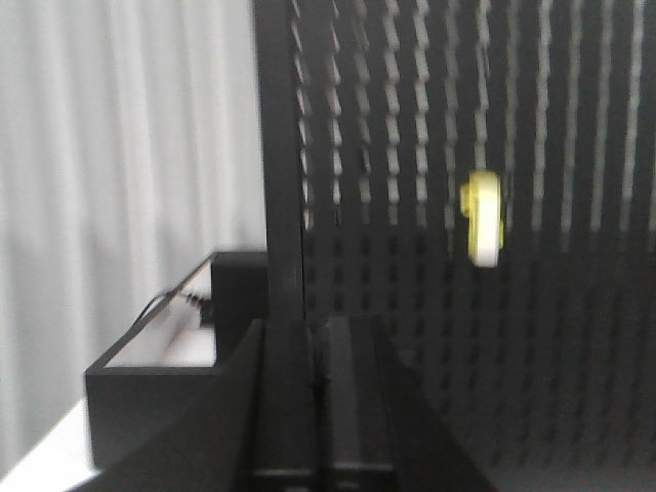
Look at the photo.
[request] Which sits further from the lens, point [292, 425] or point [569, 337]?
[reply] Point [569, 337].
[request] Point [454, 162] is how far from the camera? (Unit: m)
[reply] 0.283 meters.
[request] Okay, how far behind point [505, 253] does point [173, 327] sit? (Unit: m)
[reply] 0.224 meters.
